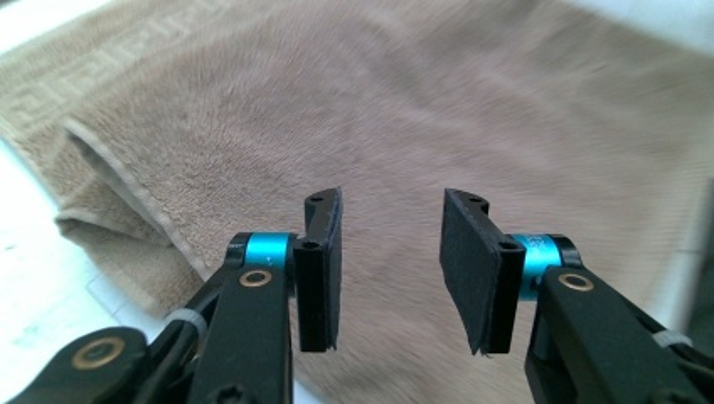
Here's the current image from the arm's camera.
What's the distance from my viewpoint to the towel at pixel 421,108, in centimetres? Approximately 24.3 centimeters.
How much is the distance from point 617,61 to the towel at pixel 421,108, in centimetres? Approximately 15.5 centimeters.
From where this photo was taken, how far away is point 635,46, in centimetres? Approximately 27.5 centimeters.
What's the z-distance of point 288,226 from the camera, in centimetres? Approximately 19.7 centimeters.
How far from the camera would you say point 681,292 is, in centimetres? Approximately 17.5 centimeters.
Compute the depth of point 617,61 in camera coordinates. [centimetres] Approximately 26.6 centimeters.
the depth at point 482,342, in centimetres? Approximately 7.9 centimeters.
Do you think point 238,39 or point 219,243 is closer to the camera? Point 219,243.
